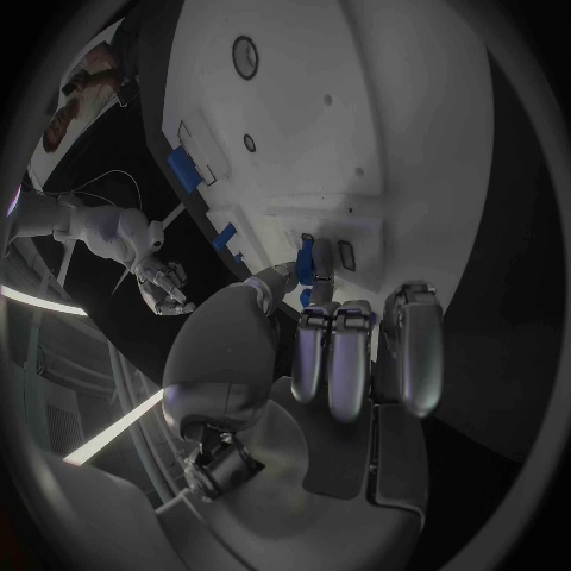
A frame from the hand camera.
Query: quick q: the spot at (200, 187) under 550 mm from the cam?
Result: yep
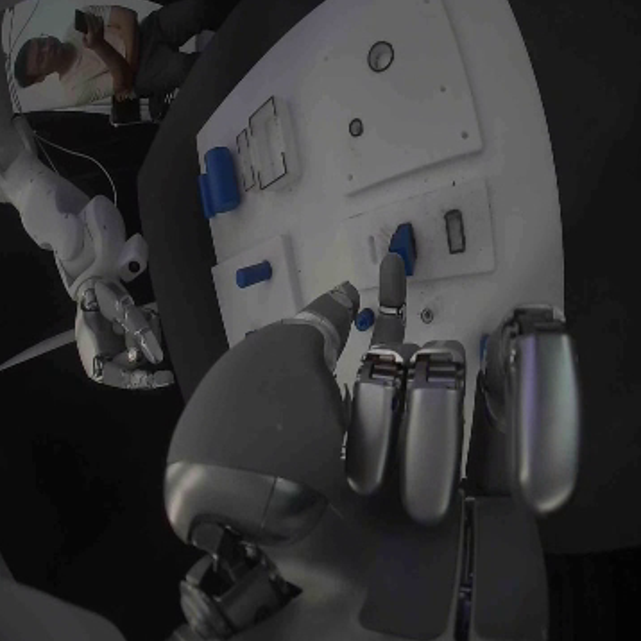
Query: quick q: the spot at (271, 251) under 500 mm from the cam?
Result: yep
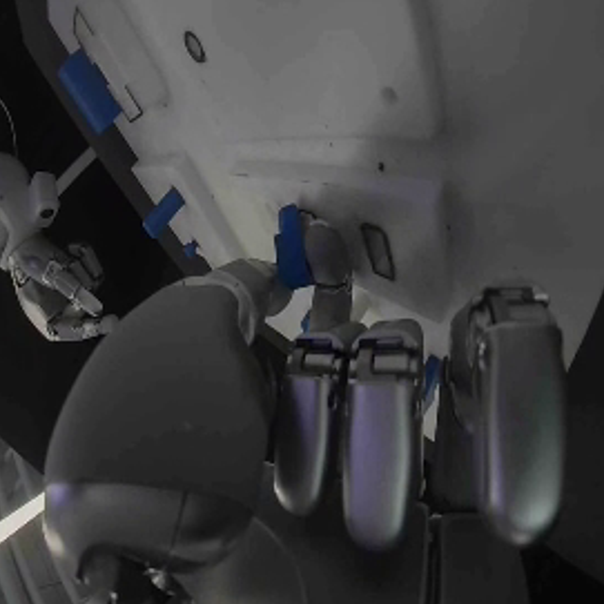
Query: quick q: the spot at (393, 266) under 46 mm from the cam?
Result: nope
